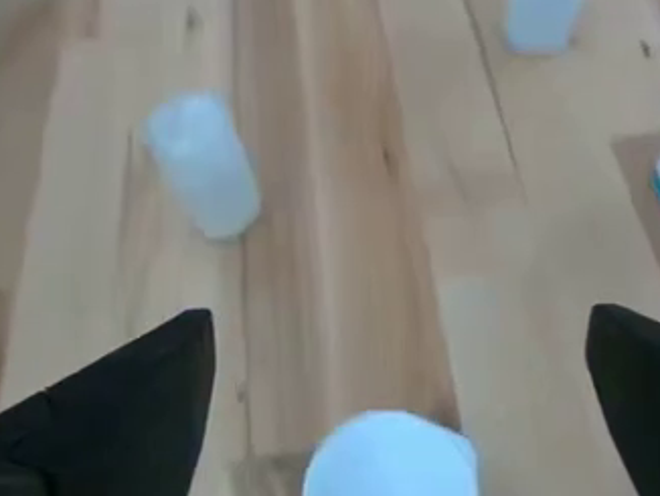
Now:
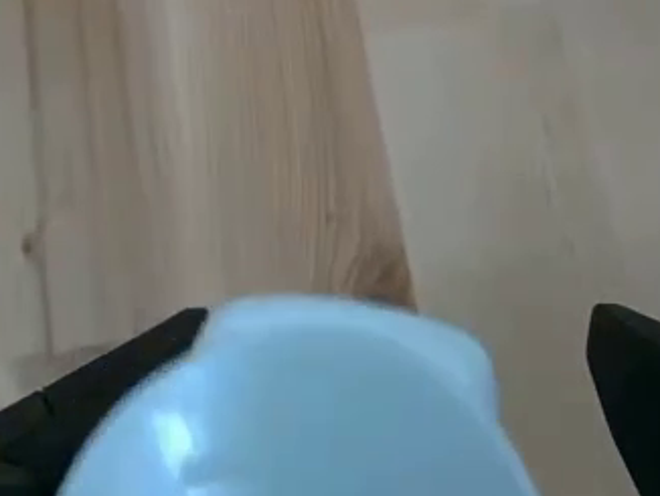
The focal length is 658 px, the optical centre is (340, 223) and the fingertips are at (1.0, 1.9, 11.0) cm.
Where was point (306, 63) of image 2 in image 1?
[403, 294]
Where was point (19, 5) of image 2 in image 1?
[239, 258]
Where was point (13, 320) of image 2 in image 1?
[228, 438]
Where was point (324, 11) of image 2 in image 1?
[415, 264]
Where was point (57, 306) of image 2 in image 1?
[255, 430]
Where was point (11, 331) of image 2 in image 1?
[227, 445]
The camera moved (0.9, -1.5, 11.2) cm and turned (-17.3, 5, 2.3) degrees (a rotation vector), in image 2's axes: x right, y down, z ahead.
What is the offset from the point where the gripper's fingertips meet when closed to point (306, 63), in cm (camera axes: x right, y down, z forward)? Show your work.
Match in image 1: (403, 294)
Lens distortion: small
With the camera's turn undone = (403, 294) rotated by (17.3, -5, -2.3) degrees = (344, 92)
Parallax in x = 344 − 306 = 38 px
Pixels from centre = 344 − 340 = 4 px
Depth = (focal length × move right − pixels from centre × move ahead) ÷ parallax = (658 × 0.9 − 4 × 11.2) ÷ 38 = (592.2 − 44.8) ÷ 38 = 547.4 ÷ 38 = 14.4 cm
Right of the camera = (x − centre x) × depth ÷ focal length = (306 − 340) × 14.4 ÷ 658 = -0.7 cm
Down from the camera = (y − centre y) × depth ÷ focal length = (63 − 223) × 14.4 ÷ 658 = -3.5 cm
From the fingertips = (right, down, depth) − fingertips = (-0.7, -3.5, 14.4) − (1.0, 1.9, 11.0) = (-1.7, -5.4, 3.4) cm
Between the fingers? no
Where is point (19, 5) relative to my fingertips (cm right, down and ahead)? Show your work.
Match in image 1: (239, 258)
Lens distortion: small
With the camera's turn undone = (239, 258) rotated by (17.3, -5, -2.3) degrees = (172, 60)
Parallax in x = 172 − 19 = 153 px
Pixels from centre = 172 − 340 = -168 px
Depth = (focal length × move right − pixels from centre × move ahead) ÷ parallax = (658 × 0.9 − (-168) × 11.2) ÷ 153 = (592.2 − (-1881.6)) ÷ 153 = 2473.8 ÷ 153 = 16.2 cm
Right of the camera ≈ -8.0 cm
Down from the camera ≈ -5.4 cm
From the fingertips = (right, down, depth) − fingertips = (-8.0, -5.4, 16.2) − (1.0, 1.9, 11.0) = (-9.0, -7.3, 5.2) cm
Between the fingers? no
